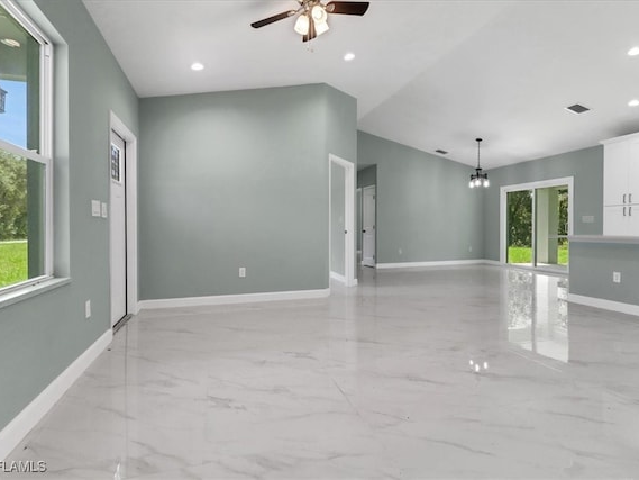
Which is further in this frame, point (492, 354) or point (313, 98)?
point (313, 98)

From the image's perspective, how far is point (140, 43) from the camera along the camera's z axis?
12.2 ft

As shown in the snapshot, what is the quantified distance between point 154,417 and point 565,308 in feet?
15.6

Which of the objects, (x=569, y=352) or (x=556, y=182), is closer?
(x=569, y=352)

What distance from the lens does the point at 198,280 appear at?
524 cm

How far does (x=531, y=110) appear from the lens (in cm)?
653

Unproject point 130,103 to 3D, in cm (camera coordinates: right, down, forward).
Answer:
(-218, -157, 458)

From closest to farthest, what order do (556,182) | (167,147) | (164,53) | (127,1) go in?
(127,1) → (164,53) → (167,147) → (556,182)

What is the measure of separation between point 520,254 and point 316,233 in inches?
252

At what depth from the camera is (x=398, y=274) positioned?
841cm

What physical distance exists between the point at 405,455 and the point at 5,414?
5.95 feet

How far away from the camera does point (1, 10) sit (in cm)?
205

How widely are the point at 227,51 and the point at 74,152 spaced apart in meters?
2.10

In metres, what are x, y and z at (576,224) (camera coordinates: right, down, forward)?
(5.30, -0.32, 7.97)

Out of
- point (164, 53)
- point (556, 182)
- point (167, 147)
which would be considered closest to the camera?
point (164, 53)

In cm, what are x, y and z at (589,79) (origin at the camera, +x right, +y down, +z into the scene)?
(372, -221, 533)

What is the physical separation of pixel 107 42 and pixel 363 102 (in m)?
4.24

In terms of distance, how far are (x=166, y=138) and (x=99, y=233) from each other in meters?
2.17

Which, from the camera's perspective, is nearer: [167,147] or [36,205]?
[36,205]

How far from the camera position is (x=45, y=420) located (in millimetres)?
2108

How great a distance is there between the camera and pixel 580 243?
507cm

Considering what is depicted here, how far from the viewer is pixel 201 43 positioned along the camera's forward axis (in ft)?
12.8

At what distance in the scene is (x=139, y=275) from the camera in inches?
198
